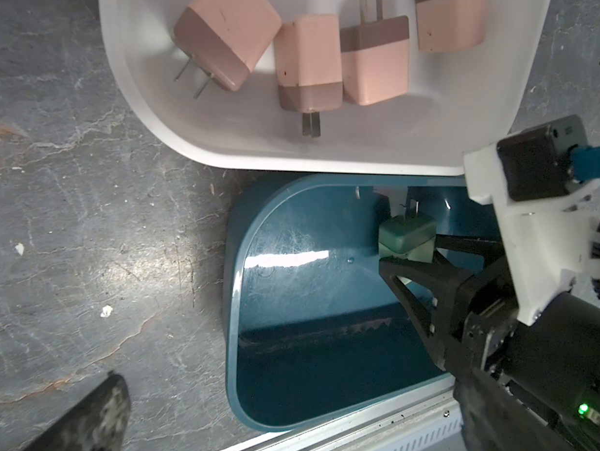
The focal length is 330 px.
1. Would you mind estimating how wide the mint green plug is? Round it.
4 cm
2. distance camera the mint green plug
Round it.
25 cm
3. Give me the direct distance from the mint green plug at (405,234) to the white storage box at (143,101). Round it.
20 cm
